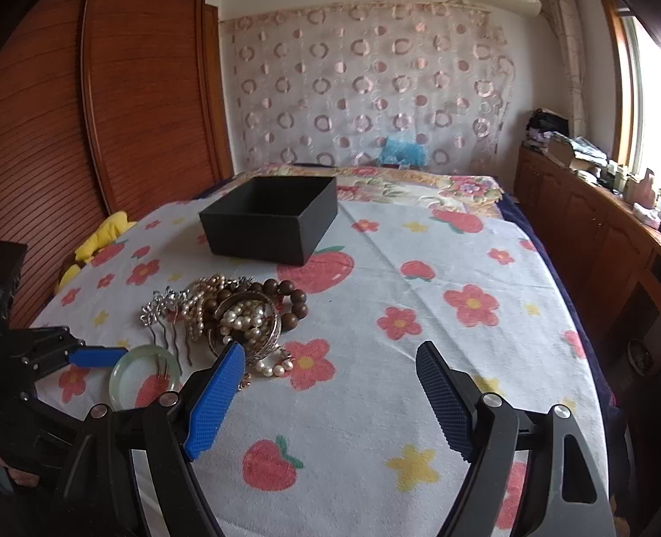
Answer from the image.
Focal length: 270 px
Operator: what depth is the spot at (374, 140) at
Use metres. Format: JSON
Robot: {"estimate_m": 1.94}
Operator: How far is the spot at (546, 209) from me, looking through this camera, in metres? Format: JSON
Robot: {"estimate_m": 1.28}
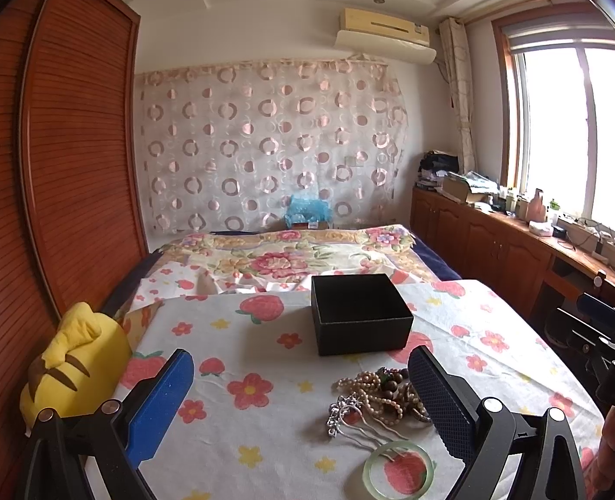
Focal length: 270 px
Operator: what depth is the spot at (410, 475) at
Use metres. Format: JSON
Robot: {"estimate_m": 0.17}
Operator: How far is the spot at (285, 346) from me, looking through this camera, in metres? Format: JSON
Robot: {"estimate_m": 0.35}
